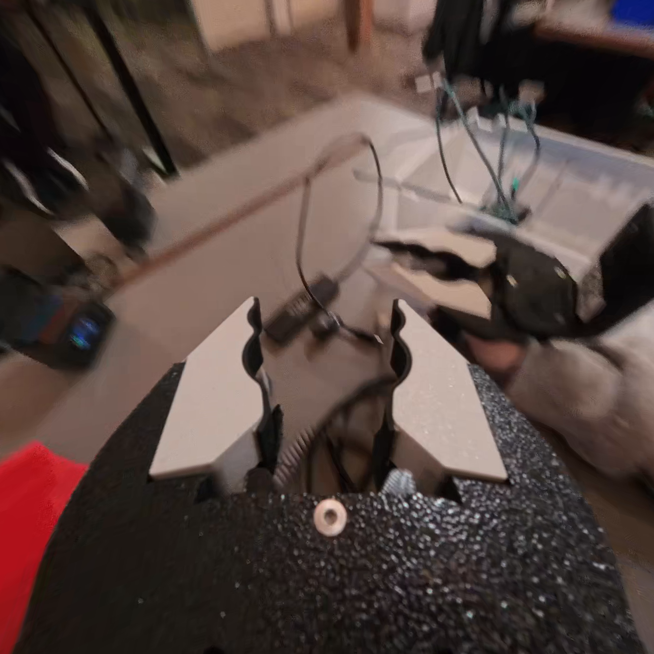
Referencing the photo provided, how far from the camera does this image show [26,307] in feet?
0.94

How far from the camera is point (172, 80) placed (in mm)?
2556

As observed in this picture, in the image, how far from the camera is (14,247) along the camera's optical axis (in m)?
0.35

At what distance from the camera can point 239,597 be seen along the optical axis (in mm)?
41

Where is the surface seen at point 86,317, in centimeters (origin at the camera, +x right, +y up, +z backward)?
(-26.0, 1.0, -29.6)

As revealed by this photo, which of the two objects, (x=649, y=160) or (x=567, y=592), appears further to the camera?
(x=649, y=160)

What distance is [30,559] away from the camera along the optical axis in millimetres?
213

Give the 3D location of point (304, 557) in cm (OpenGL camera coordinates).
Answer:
(-0.4, -3.7, -4.5)

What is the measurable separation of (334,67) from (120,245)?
332.3 centimetres

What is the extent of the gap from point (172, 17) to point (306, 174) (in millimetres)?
4889

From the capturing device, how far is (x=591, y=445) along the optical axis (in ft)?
0.77

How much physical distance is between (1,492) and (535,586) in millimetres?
264

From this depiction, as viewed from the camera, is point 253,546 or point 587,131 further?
point 587,131

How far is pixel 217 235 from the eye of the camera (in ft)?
1.37

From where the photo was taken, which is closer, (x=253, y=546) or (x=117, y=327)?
(x=253, y=546)

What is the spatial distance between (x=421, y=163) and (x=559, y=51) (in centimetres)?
163.2

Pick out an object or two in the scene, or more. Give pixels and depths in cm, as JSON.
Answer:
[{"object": "black hub", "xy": [300, 313], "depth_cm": 32.9}, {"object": "grey table", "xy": [219, 254], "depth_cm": 39.5}]

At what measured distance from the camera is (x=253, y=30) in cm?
323.5
